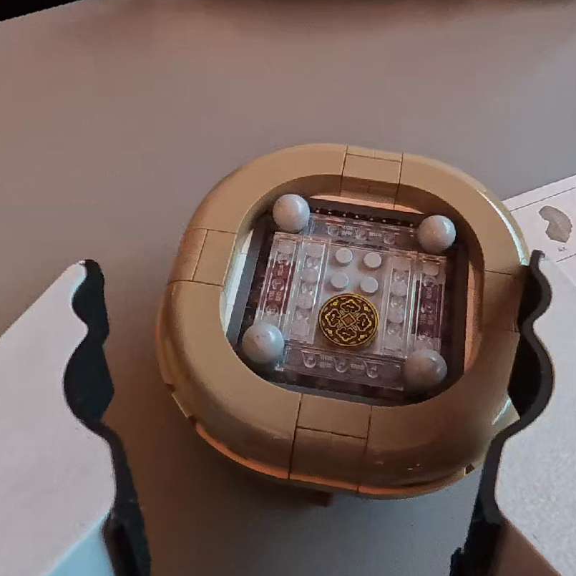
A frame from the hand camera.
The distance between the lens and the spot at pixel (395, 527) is 16.6 cm.
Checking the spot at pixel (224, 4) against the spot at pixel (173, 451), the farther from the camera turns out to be the spot at pixel (224, 4).
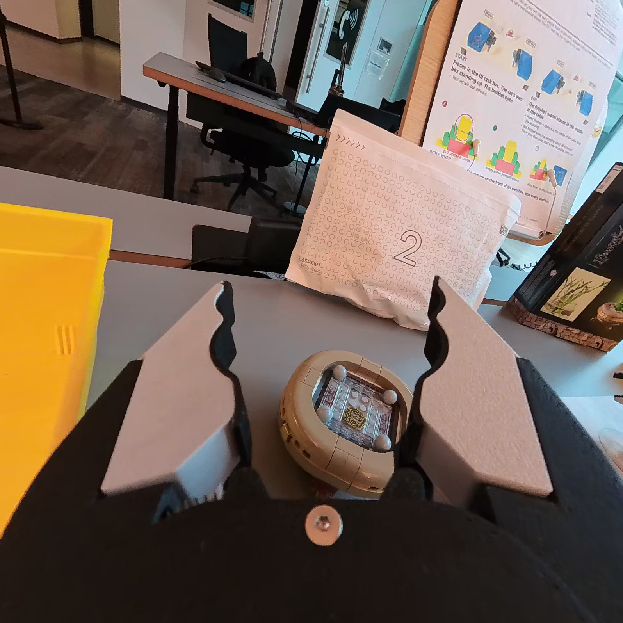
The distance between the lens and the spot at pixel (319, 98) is 372.7 cm.
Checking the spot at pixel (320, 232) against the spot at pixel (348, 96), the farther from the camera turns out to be the spot at pixel (348, 96).
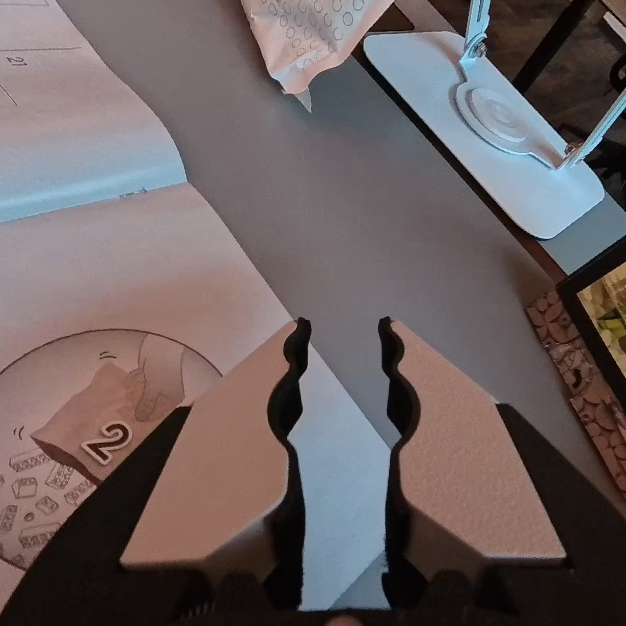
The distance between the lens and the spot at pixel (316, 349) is 19.7 cm.
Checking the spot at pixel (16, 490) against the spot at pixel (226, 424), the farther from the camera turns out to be the spot at pixel (16, 490).
